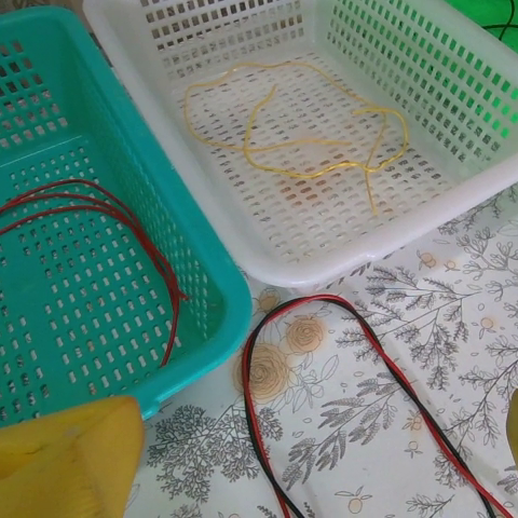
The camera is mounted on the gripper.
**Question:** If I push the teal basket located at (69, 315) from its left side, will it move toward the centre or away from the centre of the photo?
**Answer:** toward the centre

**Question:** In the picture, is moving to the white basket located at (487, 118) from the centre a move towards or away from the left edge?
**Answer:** away from

